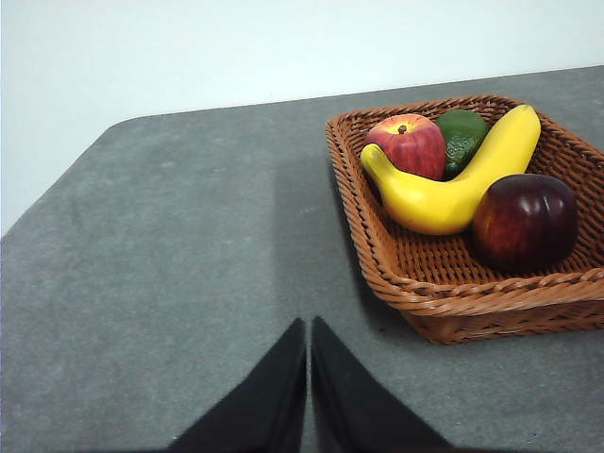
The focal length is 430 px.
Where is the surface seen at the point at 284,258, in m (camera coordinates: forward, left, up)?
(0.345, 0.020, -0.025)

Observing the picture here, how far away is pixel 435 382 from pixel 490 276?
0.092 metres

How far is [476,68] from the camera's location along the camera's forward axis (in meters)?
0.702

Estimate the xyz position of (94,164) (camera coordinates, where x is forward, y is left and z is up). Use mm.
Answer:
(551, 274, 80)

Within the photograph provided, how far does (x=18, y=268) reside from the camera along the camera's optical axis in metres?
0.367

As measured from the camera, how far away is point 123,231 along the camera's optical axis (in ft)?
1.317

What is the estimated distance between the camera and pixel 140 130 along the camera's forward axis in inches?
25.74

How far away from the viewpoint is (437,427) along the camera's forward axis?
21.5cm

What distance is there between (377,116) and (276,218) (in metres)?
0.148

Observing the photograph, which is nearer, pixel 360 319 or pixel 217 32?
pixel 360 319

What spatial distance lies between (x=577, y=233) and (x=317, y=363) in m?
0.239

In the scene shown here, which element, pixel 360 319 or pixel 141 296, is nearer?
pixel 360 319

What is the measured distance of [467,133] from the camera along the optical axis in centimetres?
37.9

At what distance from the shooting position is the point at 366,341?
0.266 meters

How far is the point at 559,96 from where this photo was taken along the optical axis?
60.2cm

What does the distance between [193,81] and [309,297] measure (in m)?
0.499

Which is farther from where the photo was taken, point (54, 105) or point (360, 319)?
point (54, 105)
